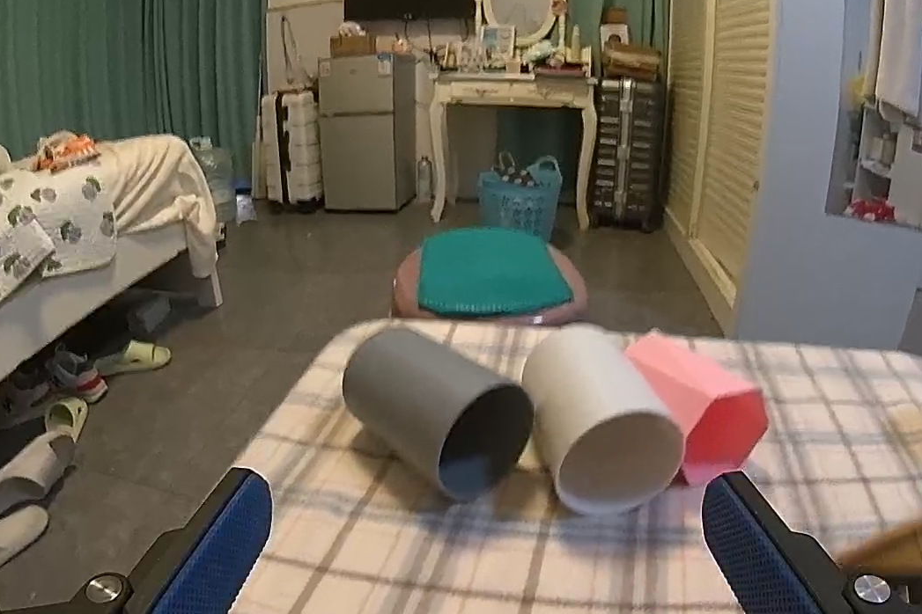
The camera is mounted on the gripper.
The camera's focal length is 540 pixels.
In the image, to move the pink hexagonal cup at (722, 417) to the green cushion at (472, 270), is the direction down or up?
up
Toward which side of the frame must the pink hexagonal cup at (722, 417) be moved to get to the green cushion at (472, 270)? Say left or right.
left
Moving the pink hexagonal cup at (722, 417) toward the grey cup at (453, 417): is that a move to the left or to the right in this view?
left
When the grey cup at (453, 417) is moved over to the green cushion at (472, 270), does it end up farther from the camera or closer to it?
farther
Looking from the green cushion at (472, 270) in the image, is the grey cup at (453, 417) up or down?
down
